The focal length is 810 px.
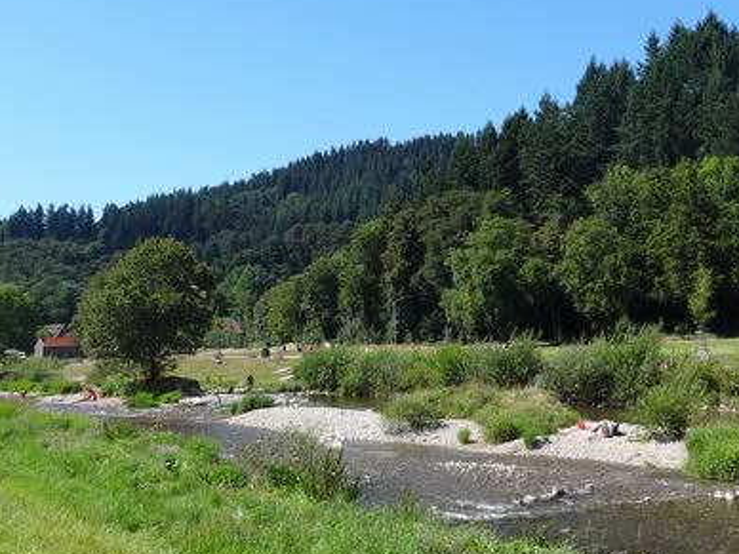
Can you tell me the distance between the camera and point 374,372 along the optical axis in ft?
185

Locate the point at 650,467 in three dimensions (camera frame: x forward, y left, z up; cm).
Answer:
(2657, -920, -619)

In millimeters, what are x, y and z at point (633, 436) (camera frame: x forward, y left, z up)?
(30098, -9804, -5902)

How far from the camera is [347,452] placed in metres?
32.7

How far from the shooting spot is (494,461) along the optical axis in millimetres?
29016

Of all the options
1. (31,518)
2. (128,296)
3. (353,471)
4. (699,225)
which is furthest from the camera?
(699,225)

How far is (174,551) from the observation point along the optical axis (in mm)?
12312

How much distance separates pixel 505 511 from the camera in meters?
20.9

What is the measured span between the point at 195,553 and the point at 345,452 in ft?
66.4

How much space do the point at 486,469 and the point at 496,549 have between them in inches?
537

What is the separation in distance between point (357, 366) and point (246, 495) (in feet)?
132

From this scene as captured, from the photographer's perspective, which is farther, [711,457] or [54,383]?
[54,383]

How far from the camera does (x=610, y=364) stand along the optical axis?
127ft

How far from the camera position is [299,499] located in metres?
17.1

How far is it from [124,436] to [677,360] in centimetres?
2430

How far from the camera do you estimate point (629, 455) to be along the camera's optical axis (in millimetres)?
28206

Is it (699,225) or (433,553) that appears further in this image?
(699,225)

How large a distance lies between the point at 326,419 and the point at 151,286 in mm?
26637

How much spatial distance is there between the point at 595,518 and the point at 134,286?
49795 millimetres

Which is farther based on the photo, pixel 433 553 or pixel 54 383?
pixel 54 383

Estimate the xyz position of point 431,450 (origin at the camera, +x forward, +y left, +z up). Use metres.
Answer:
(32.96, -2.52, -6.91)

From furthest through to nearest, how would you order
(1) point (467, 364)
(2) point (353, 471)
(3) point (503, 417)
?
1. (1) point (467, 364)
2. (3) point (503, 417)
3. (2) point (353, 471)

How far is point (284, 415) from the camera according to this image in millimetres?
46754
